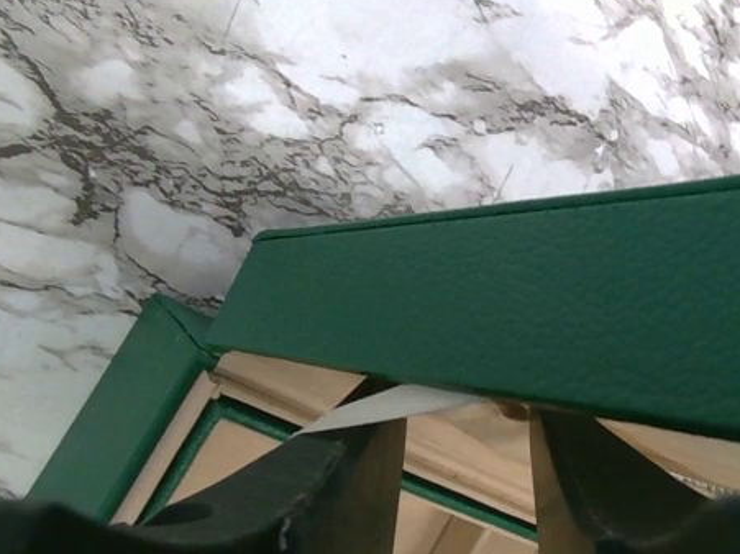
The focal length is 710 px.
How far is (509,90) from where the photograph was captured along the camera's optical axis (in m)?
0.257

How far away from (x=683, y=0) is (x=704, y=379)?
0.267 m

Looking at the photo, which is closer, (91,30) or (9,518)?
(9,518)

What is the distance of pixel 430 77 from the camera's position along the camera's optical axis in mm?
243

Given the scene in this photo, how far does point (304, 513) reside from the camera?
0.075 metres

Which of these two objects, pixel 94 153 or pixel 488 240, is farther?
pixel 94 153

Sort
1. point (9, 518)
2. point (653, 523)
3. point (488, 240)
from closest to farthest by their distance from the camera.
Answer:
point (9, 518), point (653, 523), point (488, 240)

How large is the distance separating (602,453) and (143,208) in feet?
0.530

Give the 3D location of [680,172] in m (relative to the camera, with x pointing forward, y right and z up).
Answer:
(0.303, 0.140, 0.047)

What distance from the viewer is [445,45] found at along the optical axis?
0.243 metres

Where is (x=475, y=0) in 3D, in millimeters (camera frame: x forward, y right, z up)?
(244, 37, 96)

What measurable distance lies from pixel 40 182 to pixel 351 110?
90 mm

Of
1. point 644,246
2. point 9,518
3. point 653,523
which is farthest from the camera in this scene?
point 644,246

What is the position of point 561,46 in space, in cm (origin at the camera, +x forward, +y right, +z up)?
(26.3, 7.3, 8.8)

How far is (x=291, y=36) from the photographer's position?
0.727 ft

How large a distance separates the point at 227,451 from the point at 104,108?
9.7 centimetres

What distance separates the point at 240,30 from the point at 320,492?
167mm

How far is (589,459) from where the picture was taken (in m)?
0.087

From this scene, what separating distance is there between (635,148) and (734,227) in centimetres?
22.9

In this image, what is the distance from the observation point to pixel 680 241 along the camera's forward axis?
8.2 centimetres

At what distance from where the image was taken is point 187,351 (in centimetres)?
17.8

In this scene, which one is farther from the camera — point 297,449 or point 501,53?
point 501,53

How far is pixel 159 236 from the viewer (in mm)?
218
